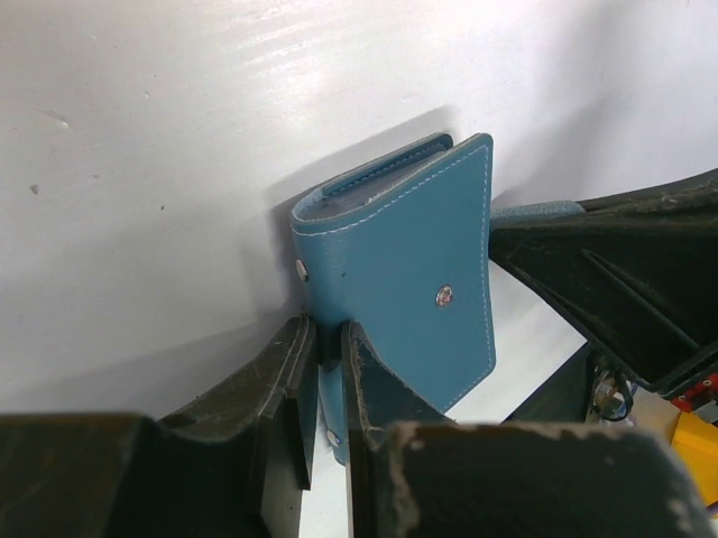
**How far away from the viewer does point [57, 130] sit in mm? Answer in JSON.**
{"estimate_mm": 92}

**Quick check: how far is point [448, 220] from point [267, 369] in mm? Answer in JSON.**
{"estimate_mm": 82}

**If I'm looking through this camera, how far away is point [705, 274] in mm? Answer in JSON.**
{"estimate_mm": 159}

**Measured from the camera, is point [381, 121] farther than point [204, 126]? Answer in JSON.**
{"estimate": true}

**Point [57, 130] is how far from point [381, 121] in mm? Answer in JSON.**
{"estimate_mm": 88}

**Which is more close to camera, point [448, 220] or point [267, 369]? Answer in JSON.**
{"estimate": "point [267, 369]"}

